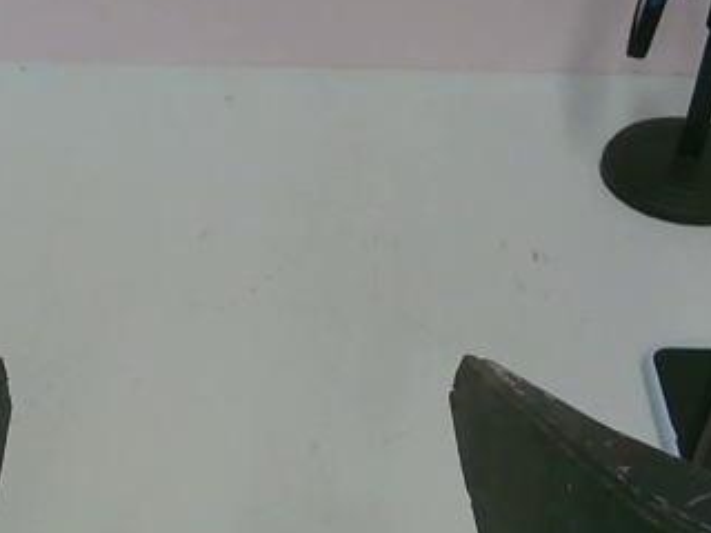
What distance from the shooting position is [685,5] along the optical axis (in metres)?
0.725

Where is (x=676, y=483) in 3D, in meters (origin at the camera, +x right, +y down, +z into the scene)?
(0.033, 0.022, 0.095)

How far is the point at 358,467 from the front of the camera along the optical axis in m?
0.478

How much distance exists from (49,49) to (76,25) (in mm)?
42

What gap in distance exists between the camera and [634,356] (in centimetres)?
53.7

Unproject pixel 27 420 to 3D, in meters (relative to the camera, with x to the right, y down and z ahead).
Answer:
(-0.195, 0.092, 0.497)

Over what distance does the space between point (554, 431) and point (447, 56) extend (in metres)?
0.693

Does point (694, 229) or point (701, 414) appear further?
point (694, 229)

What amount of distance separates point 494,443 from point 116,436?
40.1 cm

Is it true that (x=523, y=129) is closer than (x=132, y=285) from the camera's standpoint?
No

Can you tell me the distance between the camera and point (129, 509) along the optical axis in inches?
17.87

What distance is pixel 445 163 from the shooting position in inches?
26.79

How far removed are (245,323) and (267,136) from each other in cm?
21.0

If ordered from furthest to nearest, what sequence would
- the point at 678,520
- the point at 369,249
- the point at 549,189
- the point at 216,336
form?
1. the point at 549,189
2. the point at 369,249
3. the point at 216,336
4. the point at 678,520

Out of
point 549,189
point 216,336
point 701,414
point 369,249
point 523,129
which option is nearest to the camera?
point 701,414

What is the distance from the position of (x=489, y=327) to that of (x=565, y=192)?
0.151 meters

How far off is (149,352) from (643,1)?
1.251 ft

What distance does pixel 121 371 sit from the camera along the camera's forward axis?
0.524 meters

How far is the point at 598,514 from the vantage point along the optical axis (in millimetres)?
94

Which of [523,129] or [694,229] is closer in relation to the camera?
[694,229]

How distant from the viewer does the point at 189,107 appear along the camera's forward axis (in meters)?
0.744

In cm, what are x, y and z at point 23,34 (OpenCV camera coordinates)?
(-31.5, -22.1, 79.2)

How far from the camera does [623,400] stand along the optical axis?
1.682ft
